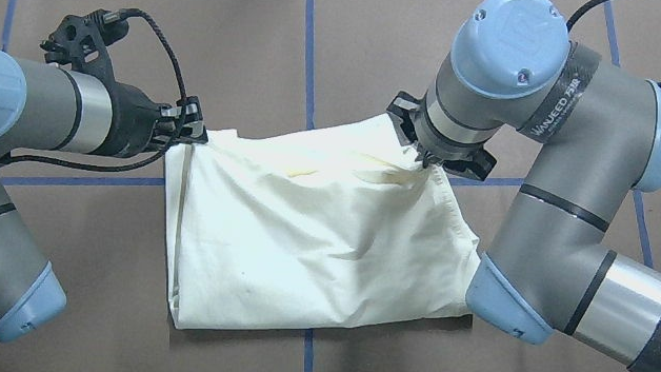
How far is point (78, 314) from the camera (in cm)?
83.3
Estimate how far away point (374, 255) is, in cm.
85.3
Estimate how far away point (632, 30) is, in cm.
98.2
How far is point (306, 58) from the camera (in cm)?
96.3
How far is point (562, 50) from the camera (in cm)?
52.6
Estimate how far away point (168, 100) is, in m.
0.936
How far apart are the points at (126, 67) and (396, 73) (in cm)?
34.9
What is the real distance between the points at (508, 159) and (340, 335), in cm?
30.7
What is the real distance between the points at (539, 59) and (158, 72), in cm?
57.4
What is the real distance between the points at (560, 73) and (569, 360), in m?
0.387
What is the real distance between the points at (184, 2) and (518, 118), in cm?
59.3
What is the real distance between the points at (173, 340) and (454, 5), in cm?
57.8
